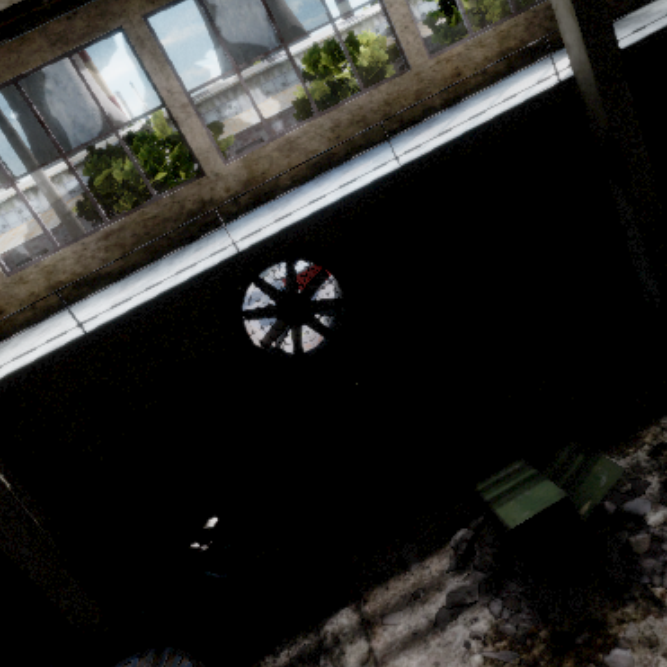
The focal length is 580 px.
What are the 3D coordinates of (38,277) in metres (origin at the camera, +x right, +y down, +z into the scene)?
(-4.98, -1.02, 9.96)

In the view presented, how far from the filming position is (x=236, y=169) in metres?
9.88

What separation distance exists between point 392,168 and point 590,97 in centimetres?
297

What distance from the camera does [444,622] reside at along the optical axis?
665cm

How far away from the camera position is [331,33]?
48.5 m

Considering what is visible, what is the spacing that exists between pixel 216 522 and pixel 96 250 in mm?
4996

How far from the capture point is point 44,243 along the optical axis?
98.4ft

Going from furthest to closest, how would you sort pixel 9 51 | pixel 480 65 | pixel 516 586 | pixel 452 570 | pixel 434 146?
pixel 480 65 > pixel 9 51 > pixel 434 146 > pixel 452 570 > pixel 516 586

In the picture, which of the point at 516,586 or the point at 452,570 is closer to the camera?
the point at 516,586

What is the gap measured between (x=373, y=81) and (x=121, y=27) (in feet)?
56.0

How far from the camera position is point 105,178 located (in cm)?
2330

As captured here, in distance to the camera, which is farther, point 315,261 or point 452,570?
point 315,261

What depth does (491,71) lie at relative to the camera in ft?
32.9

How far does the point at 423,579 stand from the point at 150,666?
3.13 meters

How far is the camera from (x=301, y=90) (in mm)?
26915

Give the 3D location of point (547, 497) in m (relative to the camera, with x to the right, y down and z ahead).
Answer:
(2.30, 1.70, 6.26)

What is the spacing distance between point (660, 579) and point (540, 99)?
6.24 meters

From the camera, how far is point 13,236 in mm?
32550

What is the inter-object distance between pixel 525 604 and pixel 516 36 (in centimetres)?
912

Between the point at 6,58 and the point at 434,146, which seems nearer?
the point at 434,146

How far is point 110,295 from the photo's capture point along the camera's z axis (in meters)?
9.42

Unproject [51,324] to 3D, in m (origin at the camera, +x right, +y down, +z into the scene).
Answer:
(-4.56, -0.22, 9.62)

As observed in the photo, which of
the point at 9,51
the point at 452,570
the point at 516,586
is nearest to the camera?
the point at 516,586
